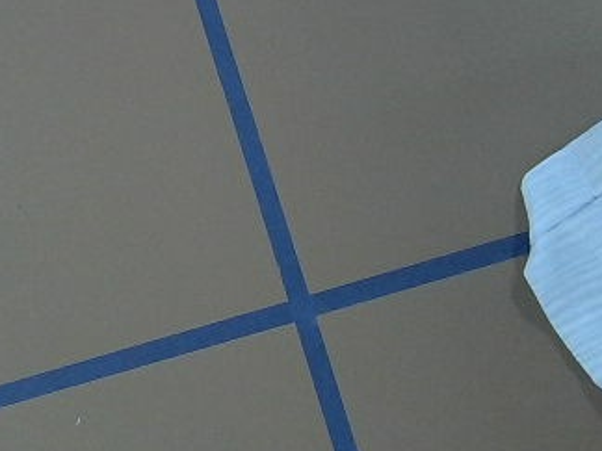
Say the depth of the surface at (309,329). around 40.1 centimeters
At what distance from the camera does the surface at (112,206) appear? around 40.7 centimeters
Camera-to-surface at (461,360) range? around 40.1 centimeters
